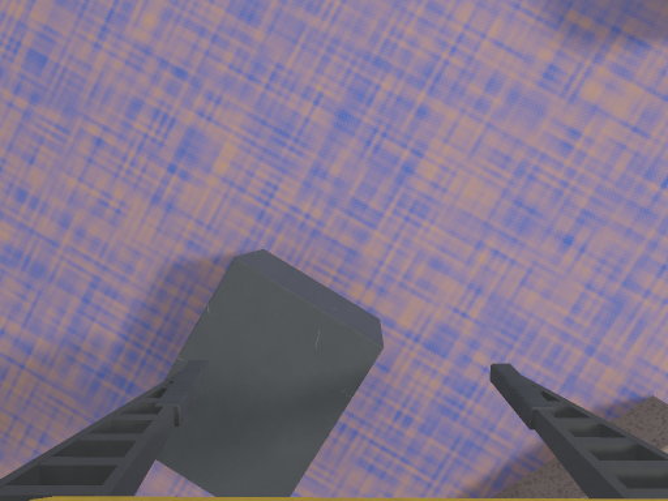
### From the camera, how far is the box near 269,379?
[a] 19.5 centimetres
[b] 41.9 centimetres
a

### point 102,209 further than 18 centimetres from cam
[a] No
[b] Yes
b

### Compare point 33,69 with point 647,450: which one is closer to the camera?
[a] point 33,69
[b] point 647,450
b

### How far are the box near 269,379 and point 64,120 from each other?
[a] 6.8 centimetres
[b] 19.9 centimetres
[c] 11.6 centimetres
b

